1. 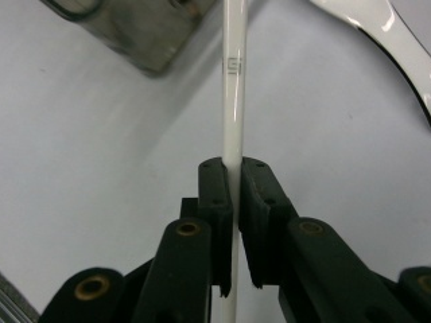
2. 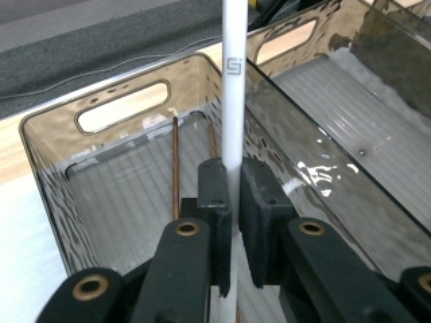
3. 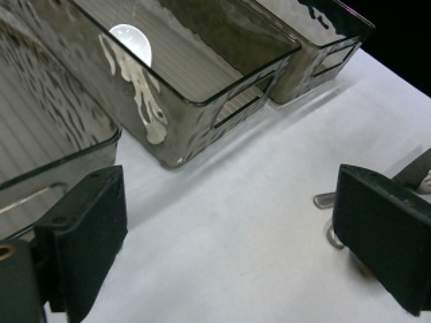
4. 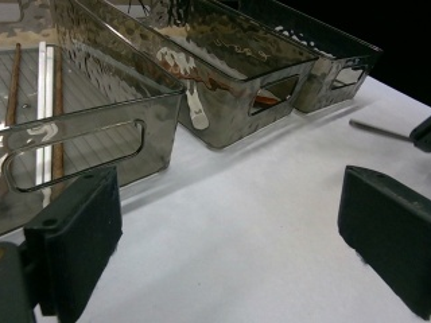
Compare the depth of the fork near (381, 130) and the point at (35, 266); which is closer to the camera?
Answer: the point at (35, 266)
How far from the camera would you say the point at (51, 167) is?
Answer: approximately 215 millimetres
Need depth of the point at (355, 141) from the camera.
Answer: approximately 366 millimetres
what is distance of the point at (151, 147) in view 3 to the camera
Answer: approximately 234 millimetres
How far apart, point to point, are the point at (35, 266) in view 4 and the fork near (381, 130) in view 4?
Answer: approximately 438 millimetres
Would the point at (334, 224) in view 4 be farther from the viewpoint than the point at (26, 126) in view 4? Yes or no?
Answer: yes
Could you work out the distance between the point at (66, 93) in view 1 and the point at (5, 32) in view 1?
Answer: approximately 63 millimetres
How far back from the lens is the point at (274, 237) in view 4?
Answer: approximately 225 millimetres
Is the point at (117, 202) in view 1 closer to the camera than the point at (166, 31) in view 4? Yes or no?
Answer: yes
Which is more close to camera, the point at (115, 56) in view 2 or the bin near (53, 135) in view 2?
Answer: the bin near (53, 135) in view 2
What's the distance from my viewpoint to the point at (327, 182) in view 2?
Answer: approximately 233 millimetres
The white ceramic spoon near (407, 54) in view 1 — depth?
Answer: approximately 149 millimetres
